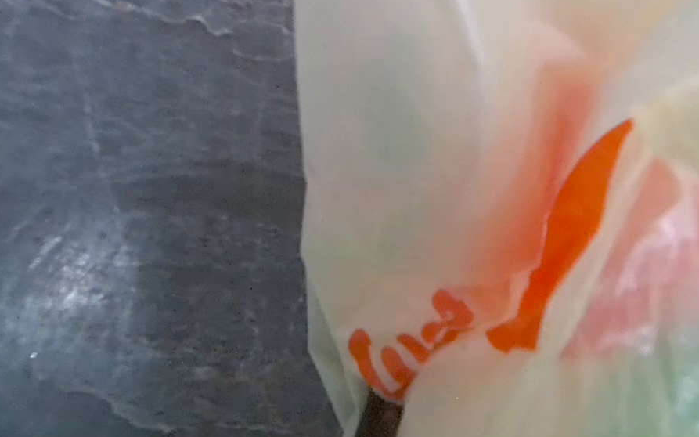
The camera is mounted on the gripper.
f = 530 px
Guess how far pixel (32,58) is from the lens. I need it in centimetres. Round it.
I'd say 8 centimetres.
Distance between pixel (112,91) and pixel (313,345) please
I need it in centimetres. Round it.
Best guess: 5 centimetres.
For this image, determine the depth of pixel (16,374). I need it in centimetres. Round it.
Pixel (16,374) sits about 9 centimetres away.
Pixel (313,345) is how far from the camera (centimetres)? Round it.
Around 10 centimetres.
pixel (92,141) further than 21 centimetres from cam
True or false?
False
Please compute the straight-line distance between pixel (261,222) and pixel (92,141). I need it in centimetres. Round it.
~3 centimetres
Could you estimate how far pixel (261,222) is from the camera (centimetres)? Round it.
Maybe 9 centimetres.
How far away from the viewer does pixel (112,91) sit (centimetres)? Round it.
8 centimetres or so.
